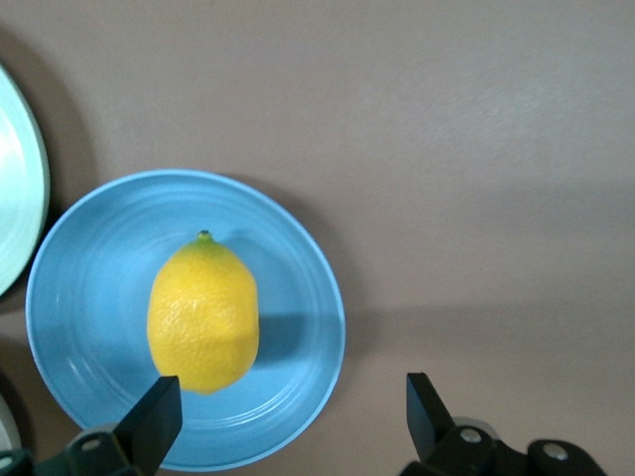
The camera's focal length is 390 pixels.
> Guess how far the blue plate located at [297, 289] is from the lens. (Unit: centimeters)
~24.2 centimeters.
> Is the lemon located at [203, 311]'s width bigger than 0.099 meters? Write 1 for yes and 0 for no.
0
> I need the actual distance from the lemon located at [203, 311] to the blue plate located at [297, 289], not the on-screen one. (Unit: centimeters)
~6.4 centimeters.
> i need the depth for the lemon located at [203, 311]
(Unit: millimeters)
~199 millimeters.
